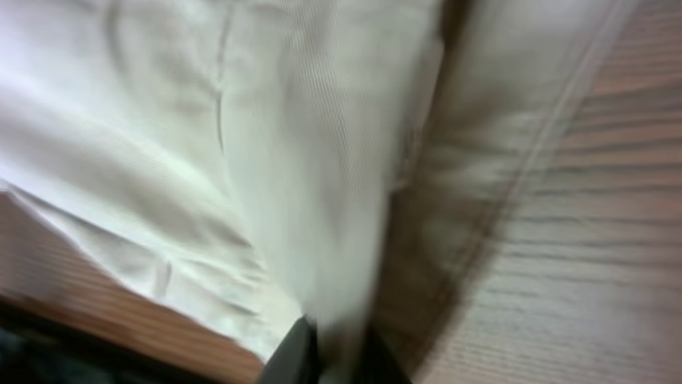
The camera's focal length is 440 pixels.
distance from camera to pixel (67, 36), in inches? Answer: Looks like 9.5 inches.
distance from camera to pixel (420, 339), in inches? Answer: Looks like 8.9 inches.
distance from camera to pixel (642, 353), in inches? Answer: Looks like 7.2 inches.
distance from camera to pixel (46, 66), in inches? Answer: Looks like 10.0 inches.
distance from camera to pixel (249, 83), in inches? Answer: Looks like 8.0 inches.
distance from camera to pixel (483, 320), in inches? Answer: Looks like 8.2 inches.
